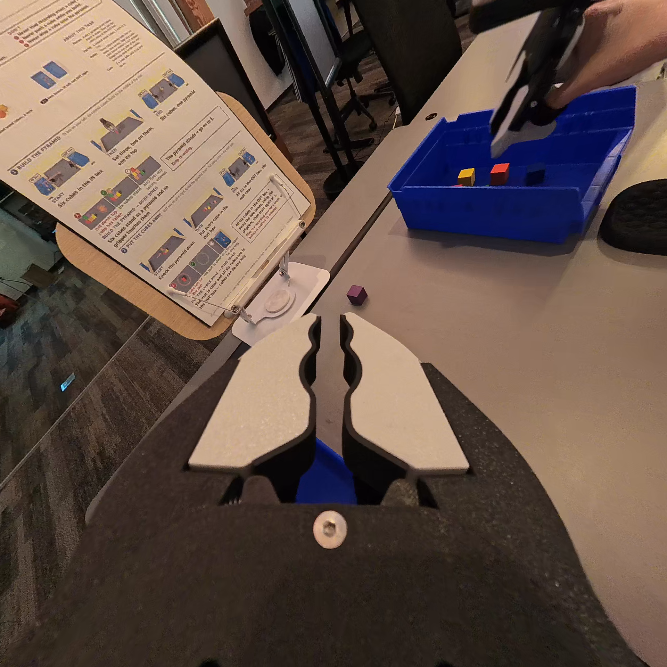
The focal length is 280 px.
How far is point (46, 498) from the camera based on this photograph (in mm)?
1797

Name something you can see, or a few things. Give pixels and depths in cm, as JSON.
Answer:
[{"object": "blue bin", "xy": [498, 216], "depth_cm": 43.1}, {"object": "dark blue cube", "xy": [535, 173], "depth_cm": 48.0}, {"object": "yellow cube", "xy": [466, 176], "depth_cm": 54.4}, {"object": "purple cube", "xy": [356, 295], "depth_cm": 50.5}, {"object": "stand", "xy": [285, 299], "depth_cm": 60.8}, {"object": "grey table", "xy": [469, 361], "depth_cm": 38.4}]

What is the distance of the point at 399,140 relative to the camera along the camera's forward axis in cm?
79.6

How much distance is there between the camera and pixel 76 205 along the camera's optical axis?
1.133 ft

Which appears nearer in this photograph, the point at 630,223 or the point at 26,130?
the point at 26,130

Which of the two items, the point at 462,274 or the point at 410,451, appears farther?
the point at 462,274

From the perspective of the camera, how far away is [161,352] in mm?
2128

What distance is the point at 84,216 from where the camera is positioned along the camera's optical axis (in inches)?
13.72

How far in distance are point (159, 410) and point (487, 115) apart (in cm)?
205.6

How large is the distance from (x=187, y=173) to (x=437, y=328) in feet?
1.424

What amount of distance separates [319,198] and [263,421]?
99.31 inches

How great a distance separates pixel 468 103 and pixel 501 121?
1.852 feet

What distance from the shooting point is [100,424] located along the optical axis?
1968mm

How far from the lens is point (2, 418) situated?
9.175ft

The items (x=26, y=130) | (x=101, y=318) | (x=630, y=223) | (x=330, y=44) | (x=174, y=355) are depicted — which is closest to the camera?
(x=26, y=130)

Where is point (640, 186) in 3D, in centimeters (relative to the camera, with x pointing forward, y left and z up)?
(39.4, -43.2, 20.8)

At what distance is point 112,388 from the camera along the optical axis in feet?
7.101

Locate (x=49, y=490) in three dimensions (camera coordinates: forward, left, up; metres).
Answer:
(1.827, 1.854, -1.024)
